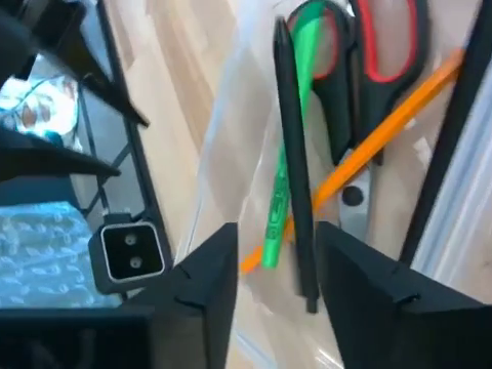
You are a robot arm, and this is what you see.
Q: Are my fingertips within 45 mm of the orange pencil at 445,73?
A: No.
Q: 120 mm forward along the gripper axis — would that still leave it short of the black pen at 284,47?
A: No.
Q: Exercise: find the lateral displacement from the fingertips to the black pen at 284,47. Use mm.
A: Right by 5 mm.
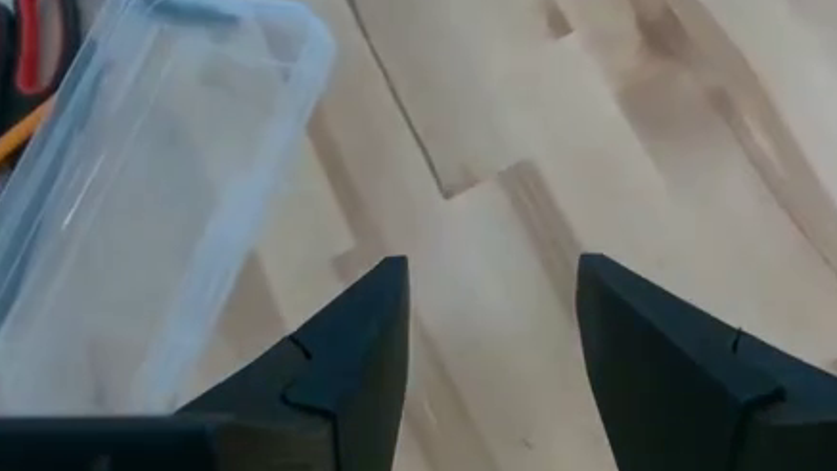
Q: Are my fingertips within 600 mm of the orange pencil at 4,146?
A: Yes.
